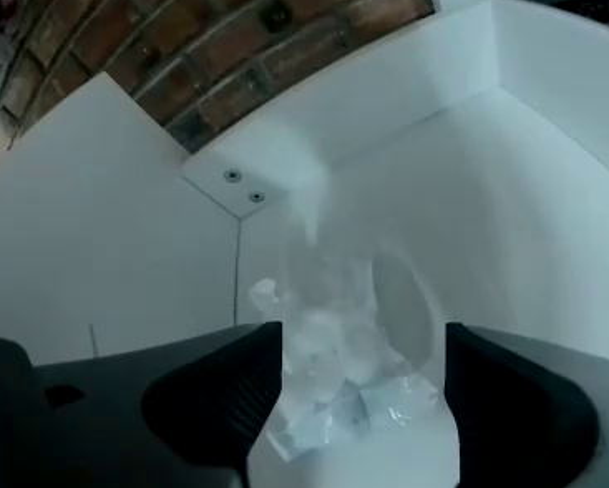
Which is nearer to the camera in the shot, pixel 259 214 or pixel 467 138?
pixel 467 138

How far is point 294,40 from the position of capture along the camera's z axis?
24.9cm

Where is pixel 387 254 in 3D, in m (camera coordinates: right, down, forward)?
(0.053, 0.008, 0.159)

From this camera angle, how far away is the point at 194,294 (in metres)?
0.186

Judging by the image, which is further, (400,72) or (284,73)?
(284,73)

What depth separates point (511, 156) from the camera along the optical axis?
0.126 metres

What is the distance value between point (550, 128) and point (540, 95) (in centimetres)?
2.6

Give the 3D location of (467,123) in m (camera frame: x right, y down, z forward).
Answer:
(0.124, -0.093, 0.154)

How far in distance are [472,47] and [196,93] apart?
321 millimetres

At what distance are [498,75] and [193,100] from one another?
1.162ft

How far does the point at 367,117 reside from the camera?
0.176m

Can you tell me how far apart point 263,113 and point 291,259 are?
4.51 inches

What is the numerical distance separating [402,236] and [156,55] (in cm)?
34.5

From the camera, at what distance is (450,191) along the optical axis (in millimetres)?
147

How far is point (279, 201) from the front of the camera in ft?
0.777

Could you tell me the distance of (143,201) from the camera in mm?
174

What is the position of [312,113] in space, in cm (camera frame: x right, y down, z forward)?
(0.3, -9.7, 17.5)

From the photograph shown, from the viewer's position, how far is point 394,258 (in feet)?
0.508

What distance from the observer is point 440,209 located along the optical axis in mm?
147

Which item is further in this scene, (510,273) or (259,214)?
(259,214)

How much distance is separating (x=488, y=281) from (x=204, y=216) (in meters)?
0.221
